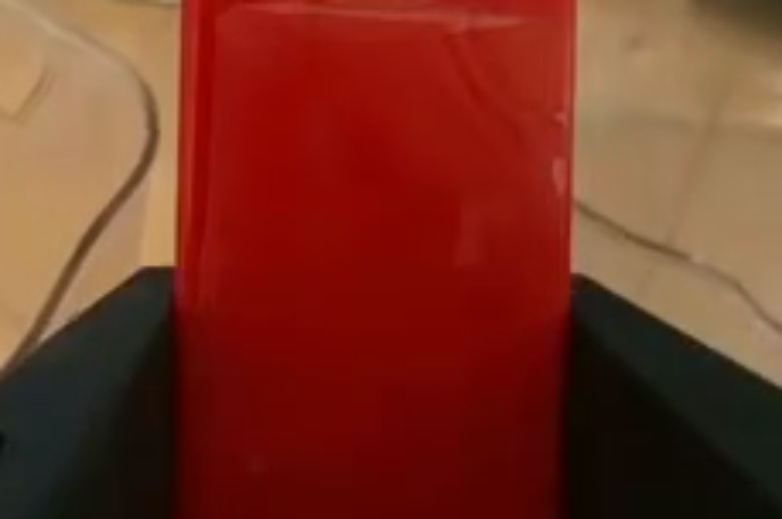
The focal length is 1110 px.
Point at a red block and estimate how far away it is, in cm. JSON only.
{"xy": [377, 285], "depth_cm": 9.6}
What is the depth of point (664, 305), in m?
0.322
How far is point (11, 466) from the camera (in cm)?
6.6
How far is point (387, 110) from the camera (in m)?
0.097
